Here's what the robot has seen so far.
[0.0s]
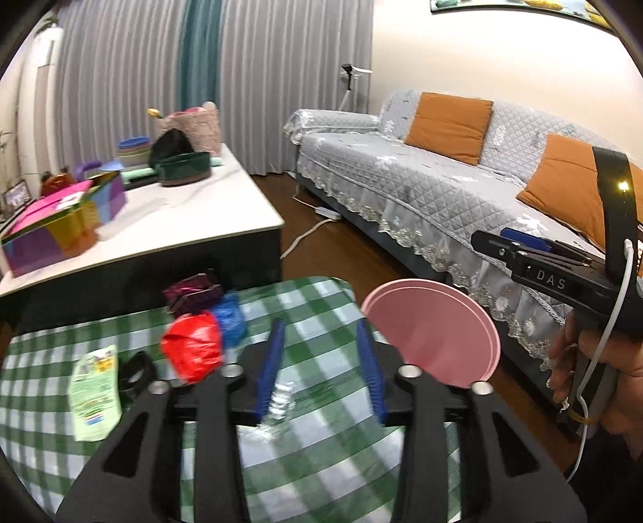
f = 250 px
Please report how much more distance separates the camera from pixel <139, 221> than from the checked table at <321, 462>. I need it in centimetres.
15.3 cm.
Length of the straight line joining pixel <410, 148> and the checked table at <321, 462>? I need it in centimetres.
144.7 cm.
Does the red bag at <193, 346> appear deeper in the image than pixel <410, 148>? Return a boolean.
False
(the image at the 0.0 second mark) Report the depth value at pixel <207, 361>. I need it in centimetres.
22.6 cm.
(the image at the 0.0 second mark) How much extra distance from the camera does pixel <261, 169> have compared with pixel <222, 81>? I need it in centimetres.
59.7 cm.
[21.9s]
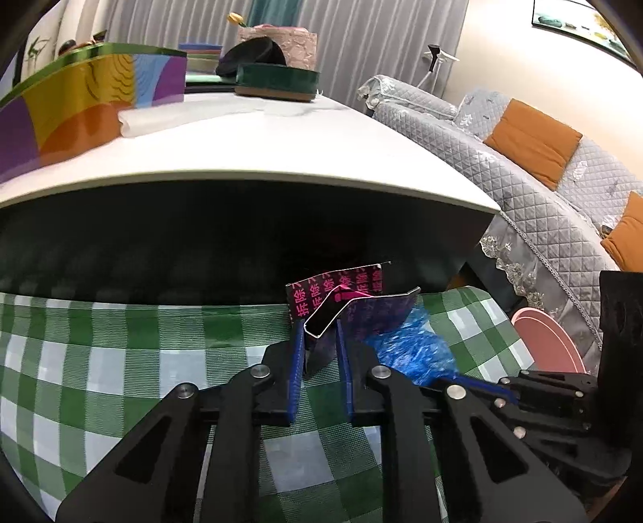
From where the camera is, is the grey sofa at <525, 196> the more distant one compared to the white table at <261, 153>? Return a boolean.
True
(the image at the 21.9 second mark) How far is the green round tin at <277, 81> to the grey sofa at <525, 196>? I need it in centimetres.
68.9 cm.
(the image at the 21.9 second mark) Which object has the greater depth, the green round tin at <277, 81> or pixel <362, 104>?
Pixel <362, 104>.
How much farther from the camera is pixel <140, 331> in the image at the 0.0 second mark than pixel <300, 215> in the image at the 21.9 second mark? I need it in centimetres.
14.5 cm.
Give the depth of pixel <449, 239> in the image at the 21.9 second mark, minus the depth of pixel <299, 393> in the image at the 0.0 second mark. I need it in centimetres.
-6.3 cm.
